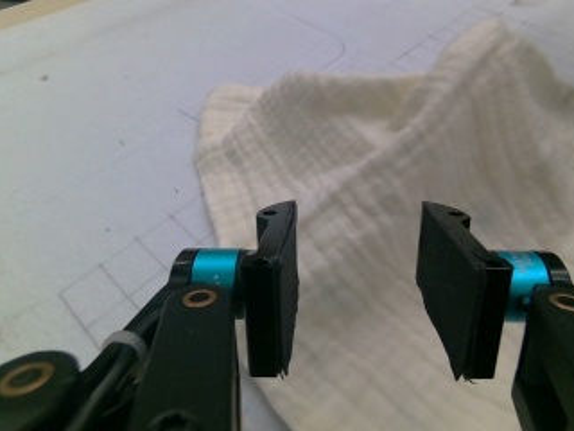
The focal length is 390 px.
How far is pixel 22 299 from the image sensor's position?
0.183m

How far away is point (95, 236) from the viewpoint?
20.3cm

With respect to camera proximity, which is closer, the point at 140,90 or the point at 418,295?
the point at 418,295

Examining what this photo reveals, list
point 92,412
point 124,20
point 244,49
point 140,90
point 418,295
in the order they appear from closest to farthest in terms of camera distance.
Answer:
point 92,412 → point 418,295 → point 140,90 → point 244,49 → point 124,20

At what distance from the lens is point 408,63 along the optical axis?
0.291m

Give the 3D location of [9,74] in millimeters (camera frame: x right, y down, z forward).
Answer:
(-199, -102, 298)

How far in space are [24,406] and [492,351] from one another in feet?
0.243

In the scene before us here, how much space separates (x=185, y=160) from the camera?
0.769 ft

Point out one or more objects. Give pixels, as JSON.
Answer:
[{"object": "cloth", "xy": [442, 153]}]

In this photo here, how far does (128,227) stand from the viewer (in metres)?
0.206

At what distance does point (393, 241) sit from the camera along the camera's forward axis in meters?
0.184

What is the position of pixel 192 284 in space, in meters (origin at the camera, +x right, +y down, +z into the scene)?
(-0.018, 0.013, 0.077)

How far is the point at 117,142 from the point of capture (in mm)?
246

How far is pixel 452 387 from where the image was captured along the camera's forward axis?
148mm

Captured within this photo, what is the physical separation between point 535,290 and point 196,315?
0.061 m

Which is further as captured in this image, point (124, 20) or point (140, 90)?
point (124, 20)

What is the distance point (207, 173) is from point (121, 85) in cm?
11.4

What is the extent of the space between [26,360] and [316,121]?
7.77 inches
